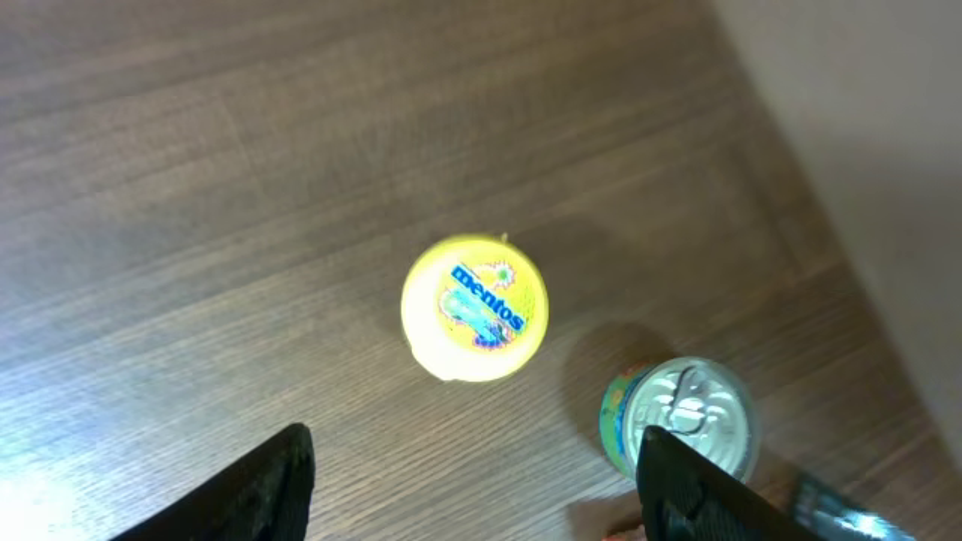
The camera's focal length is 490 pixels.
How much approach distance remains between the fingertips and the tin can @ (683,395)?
13.2cm
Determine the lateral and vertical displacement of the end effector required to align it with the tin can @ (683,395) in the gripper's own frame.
10.7cm to the right, 9.4cm down
